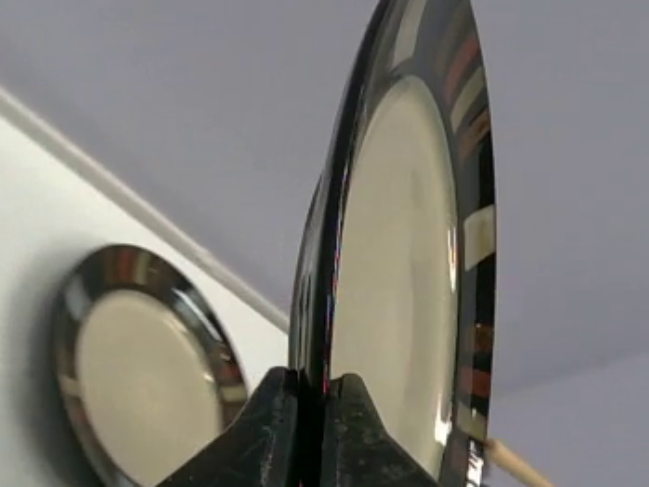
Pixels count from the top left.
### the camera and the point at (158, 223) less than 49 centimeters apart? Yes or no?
no

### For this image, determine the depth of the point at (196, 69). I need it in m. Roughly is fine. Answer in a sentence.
The distance from the camera to the point at (196, 69) is 0.58 meters.

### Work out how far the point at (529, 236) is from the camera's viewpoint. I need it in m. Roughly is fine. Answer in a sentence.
The point at (529, 236) lies at roughly 0.79 meters from the camera.

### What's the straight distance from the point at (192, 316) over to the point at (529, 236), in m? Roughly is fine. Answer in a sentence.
From the point at (192, 316) to the point at (529, 236) it is 0.38 meters.

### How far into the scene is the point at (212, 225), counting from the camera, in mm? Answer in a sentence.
The distance between the lens and the point at (212, 225) is 715 millimeters.

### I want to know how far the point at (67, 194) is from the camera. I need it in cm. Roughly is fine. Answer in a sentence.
The distance between the lens and the point at (67, 194) is 56 centimeters.

